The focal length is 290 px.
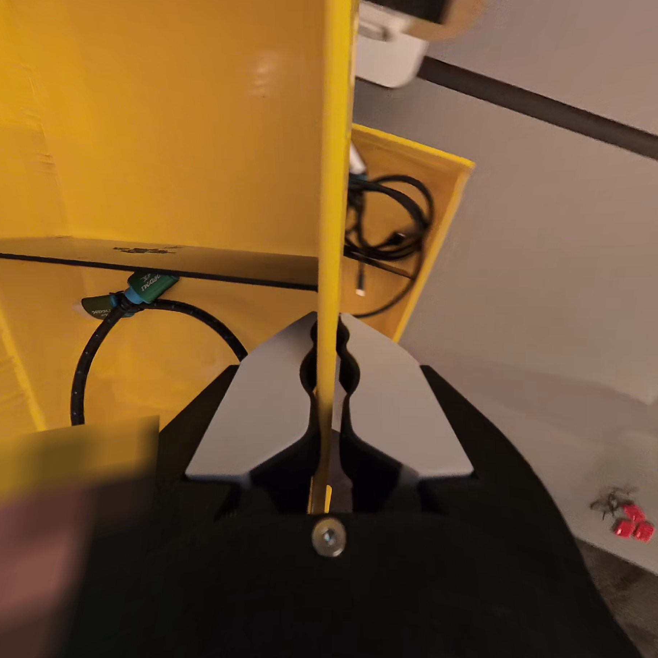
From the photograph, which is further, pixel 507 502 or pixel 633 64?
pixel 633 64

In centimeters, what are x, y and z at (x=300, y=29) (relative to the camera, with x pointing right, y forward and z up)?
(-1.3, 14.5, 14.6)

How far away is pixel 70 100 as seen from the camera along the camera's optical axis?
0.170 meters

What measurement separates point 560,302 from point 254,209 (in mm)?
467

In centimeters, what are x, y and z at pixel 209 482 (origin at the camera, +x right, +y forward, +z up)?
(-2.6, 6.3, -3.3)

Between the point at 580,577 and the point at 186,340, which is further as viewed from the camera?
the point at 186,340

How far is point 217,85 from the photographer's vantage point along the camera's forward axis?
0.159 metres

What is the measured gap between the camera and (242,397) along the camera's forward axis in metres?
0.084

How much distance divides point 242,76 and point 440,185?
32.1cm

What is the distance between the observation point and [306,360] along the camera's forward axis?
0.324ft

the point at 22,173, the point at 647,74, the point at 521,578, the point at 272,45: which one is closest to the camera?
the point at 521,578

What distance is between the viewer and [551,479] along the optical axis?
0.509 metres

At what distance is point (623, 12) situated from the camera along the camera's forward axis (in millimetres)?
336

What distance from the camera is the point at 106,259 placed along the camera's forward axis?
0.140 m

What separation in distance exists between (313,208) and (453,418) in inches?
5.51

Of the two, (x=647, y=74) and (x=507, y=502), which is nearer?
(x=507, y=502)

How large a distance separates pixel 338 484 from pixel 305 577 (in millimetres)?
1191

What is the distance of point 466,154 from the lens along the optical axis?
1.341ft

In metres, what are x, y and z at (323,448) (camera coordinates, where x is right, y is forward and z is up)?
(-0.002, 0.107, -0.044)

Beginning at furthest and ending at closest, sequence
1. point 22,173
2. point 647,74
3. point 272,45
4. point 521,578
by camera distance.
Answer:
1. point 647,74
2. point 22,173
3. point 272,45
4. point 521,578

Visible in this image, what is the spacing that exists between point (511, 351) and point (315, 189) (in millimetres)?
439

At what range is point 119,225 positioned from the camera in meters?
0.193

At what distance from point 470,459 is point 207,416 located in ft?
0.218
